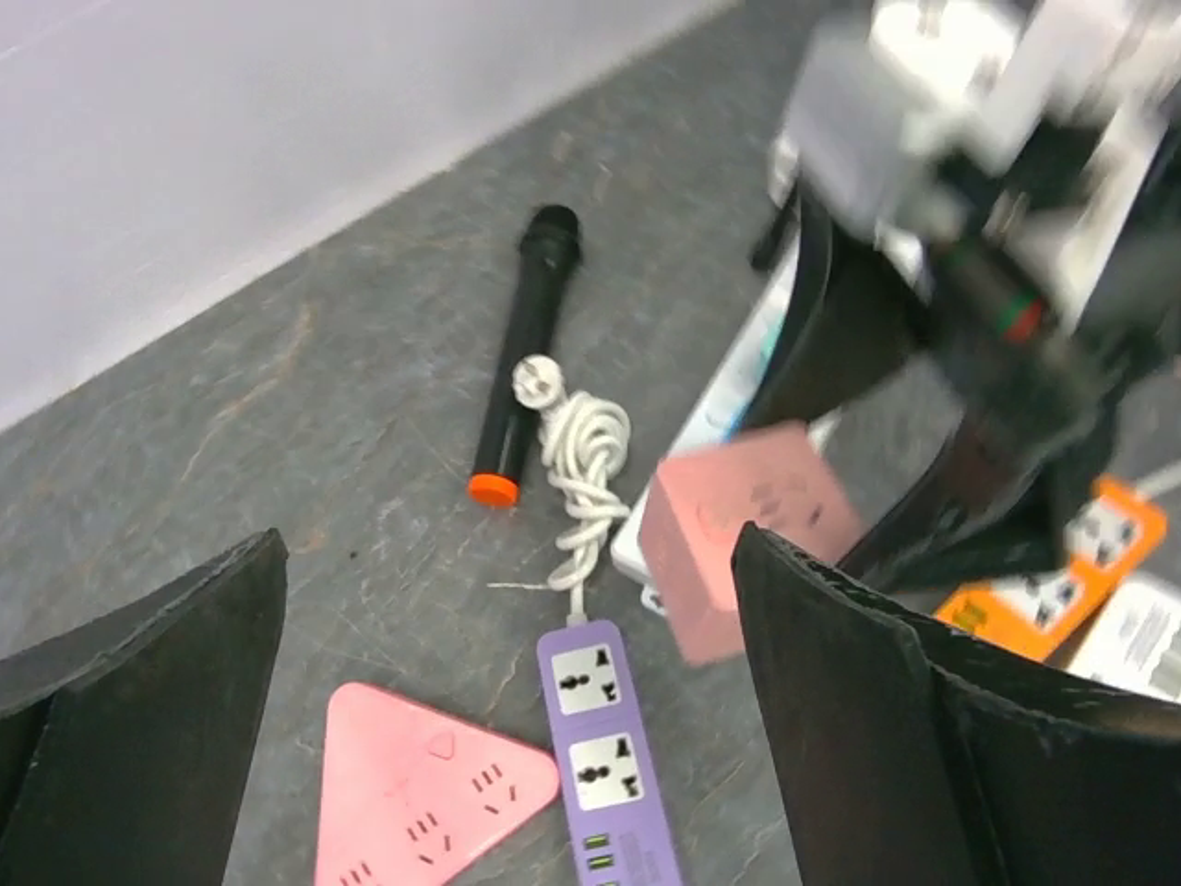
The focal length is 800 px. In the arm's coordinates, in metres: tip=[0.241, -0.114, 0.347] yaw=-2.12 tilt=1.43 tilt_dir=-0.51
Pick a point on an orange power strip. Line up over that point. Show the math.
Orange power strip: pixel (1023, 613)
Going straight down, the gripper lands at: (653, 790)
Offset right in the picture ~ 0.198 m
Offset up in the picture ~ 0.078 m
Picture right, in the arm's axes = (cos(yaw), sin(yaw)) = (cos(-2.12), sin(-2.12)) = (-0.522, -0.853)
Picture up, in the arm's axes = (-sin(yaw), cos(yaw)) = (0.853, -0.522)
Move = offset right * picture right + offset up * picture up = 0.198 * (-0.522, -0.853) + 0.078 * (0.853, -0.522) = (-0.037, -0.210) m
Goal = tip + move = (0.241, -0.114) + (-0.037, -0.210) = (0.204, -0.324) m
Length of the move = sqrt((-0.037)**2 + (-0.210)**2) = 0.213 m
Already lined up (within 0.02 m)? 0.213 >= 0.02, so no
